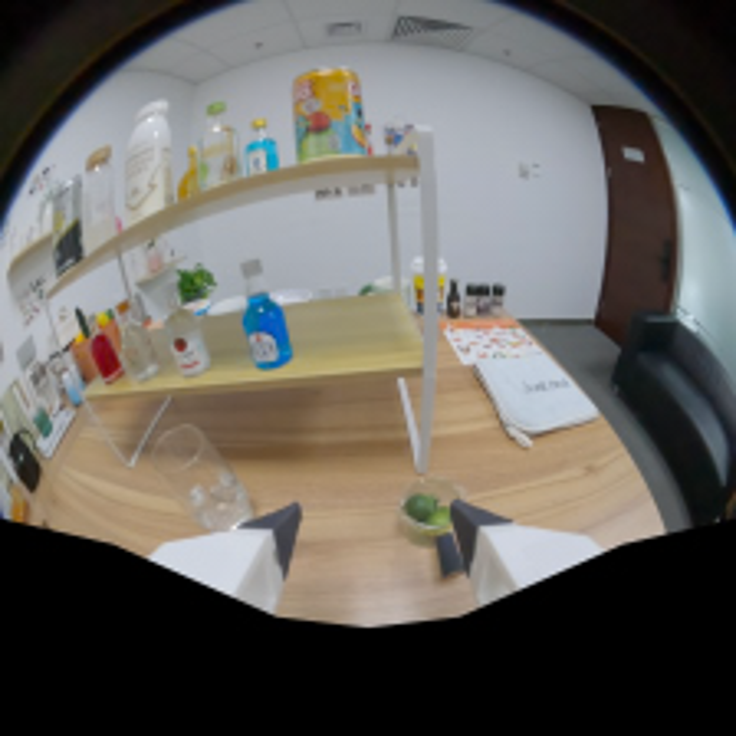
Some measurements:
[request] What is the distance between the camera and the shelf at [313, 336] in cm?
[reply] About 30.8 cm.
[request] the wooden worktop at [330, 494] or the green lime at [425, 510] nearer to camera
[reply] It looks like the green lime is nearer.
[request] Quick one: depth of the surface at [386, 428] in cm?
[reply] 40.4 cm.
